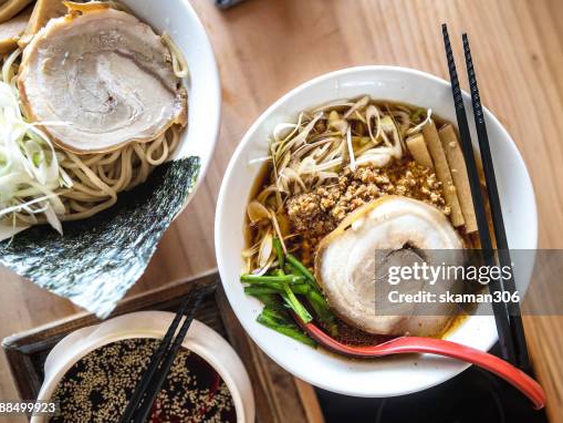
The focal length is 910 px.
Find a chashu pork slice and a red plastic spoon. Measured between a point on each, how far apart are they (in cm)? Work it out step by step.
Chashu pork slice: pixel (100, 82), depth ≈ 56.5 cm
Red plastic spoon: pixel (437, 350), depth ≈ 58.0 cm
Gap in the image plane ≈ 27.1 cm
Depth gap = 58.0 - 56.5 = 1.5 cm
Straight-line distance = √(gap in the image plane² + depth gap²) = √(27.1² + 1.5²) = 27.1 cm
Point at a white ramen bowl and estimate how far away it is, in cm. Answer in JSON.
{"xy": [240, 193], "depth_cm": 58.8}
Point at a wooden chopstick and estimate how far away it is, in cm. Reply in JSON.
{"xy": [478, 206], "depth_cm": 58.8}
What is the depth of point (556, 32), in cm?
62.8
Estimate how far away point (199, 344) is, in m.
0.582
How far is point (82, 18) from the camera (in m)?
0.551
